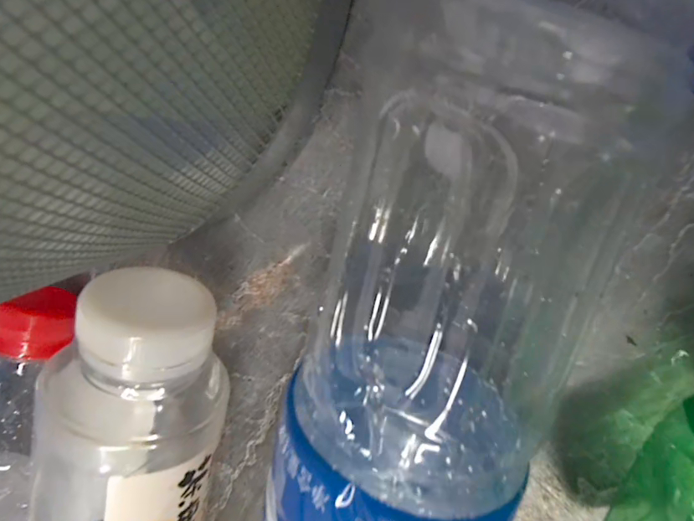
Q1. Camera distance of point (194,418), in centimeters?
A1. 19.6 centimeters

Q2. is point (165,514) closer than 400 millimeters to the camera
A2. Yes

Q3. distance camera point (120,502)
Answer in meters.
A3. 0.190 meters

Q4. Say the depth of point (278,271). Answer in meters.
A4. 0.201 meters

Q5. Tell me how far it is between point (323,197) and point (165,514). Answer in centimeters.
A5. 11.2 centimeters

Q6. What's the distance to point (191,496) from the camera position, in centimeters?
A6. 20.5 centimeters

